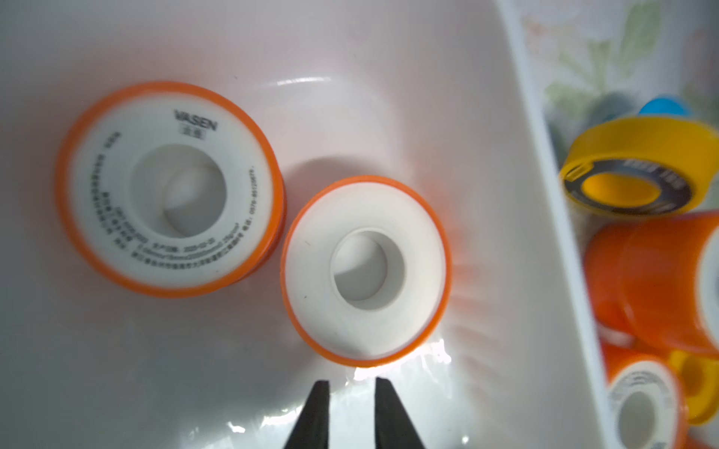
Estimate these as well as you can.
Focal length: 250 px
the point at (547, 215) observed depth	75 mm
viewer distance to the point at (303, 330)	95 mm
further back: the point at (571, 168) or the point at (221, 270)	The point at (571, 168)
the point at (121, 343) z distance from camera	103 mm
the point at (221, 270) to the point at (303, 330) dist	36 mm
relative depth the point at (624, 403) wrt the point at (124, 119)	73 mm
distance the point at (571, 168) to the point at (547, 215)	97 mm
line length the point at (624, 403) to the point at (121, 343)	275 mm
